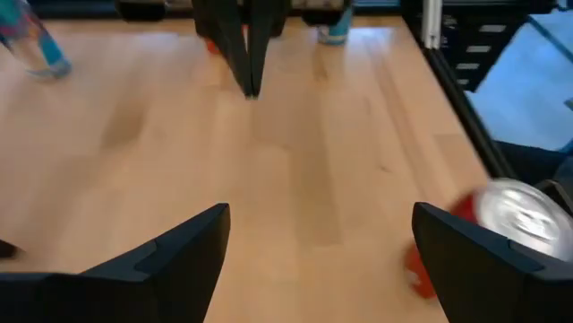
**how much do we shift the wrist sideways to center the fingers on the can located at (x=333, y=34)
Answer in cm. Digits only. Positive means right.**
+6.0

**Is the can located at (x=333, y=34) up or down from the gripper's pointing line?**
up

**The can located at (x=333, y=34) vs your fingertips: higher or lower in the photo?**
higher

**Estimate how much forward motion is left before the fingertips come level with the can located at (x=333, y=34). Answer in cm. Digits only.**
41.8

